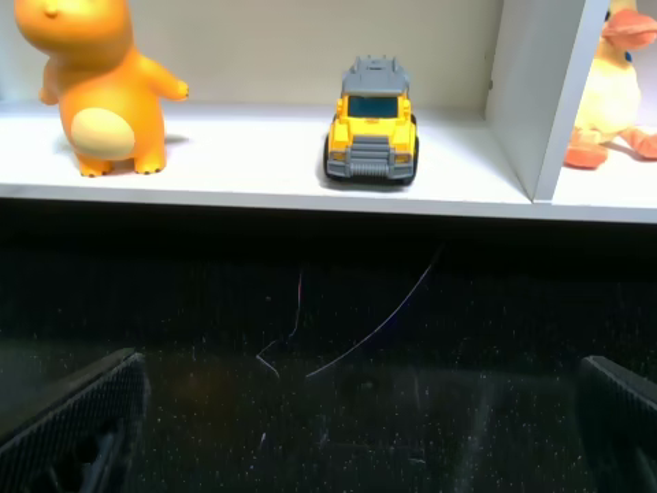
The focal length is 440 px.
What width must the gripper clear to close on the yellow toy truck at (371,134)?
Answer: 2.1 inches.
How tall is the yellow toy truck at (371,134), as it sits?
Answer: 2.9 inches.
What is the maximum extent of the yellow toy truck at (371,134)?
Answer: 3.1 inches.
